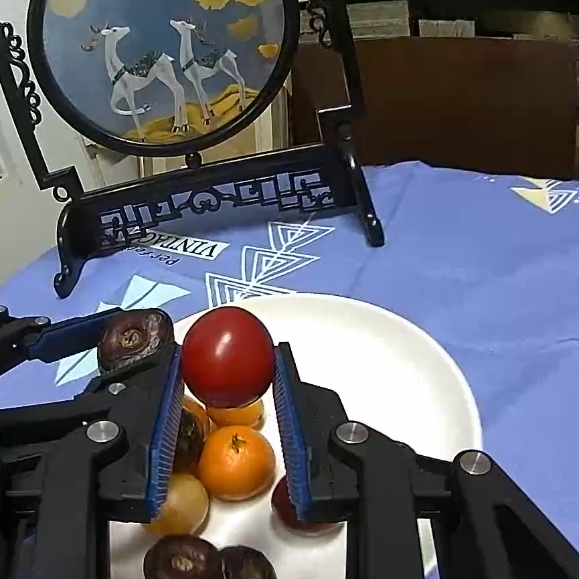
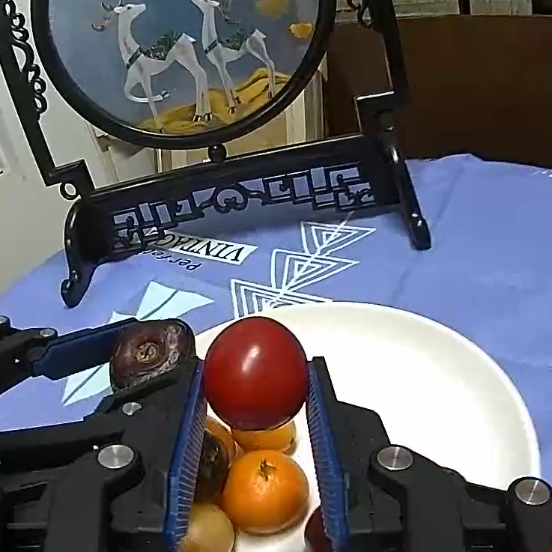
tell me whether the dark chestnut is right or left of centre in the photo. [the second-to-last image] left
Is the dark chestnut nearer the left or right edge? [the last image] left
